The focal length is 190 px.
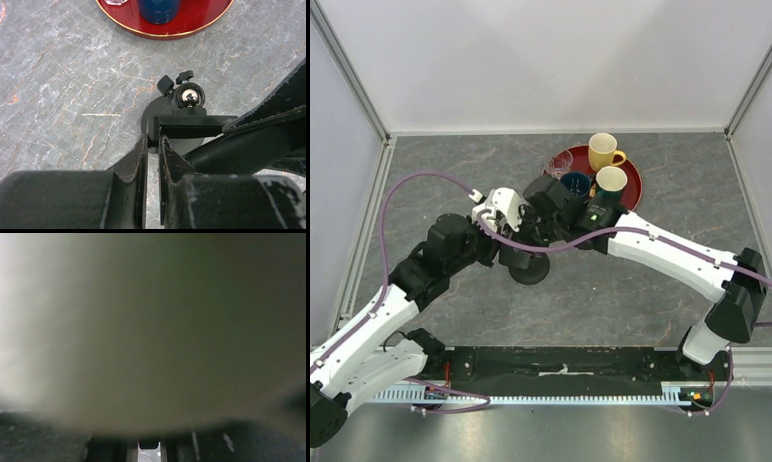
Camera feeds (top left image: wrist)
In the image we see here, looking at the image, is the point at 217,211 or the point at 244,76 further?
the point at 244,76

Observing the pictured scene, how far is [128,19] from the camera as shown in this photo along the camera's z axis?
375mm

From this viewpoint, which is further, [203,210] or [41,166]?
[41,166]

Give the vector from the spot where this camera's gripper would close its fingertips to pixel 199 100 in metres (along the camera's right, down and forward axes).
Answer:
(0.052, -0.035, 0.064)

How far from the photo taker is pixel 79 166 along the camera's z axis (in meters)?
0.317

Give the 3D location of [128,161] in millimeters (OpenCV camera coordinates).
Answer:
(-13, 22, 90)

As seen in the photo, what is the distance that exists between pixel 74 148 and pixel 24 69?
7.45 inches

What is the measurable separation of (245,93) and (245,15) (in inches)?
6.71

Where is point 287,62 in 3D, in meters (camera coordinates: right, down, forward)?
(0.251, -0.100, 0.354)

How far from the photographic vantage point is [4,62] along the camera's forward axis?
362 mm

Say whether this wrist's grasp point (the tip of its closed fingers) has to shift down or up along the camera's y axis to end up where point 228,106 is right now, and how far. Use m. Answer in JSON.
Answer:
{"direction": "up", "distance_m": 0.035}

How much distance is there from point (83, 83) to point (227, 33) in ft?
0.972

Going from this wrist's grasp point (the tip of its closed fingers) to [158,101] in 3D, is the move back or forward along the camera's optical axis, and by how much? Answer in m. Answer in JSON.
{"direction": "forward", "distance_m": 0.183}

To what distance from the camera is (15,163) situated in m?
0.319

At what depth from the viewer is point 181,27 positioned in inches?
14.52

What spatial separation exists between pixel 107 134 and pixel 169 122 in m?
0.193

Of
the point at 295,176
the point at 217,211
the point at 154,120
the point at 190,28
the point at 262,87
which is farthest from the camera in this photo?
the point at 190,28

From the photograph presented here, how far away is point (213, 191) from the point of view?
0.032 meters

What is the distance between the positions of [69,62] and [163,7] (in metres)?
0.204

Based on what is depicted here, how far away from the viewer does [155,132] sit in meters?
0.154

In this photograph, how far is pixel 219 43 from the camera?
1.198ft

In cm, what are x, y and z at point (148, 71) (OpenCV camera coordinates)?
(-1.4, -8.3, 35.4)

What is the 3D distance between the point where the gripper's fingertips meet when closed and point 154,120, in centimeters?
1.9

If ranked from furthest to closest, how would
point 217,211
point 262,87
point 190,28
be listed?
point 190,28 → point 262,87 → point 217,211

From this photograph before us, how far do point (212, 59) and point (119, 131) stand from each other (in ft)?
0.722

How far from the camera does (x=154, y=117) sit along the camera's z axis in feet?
0.542
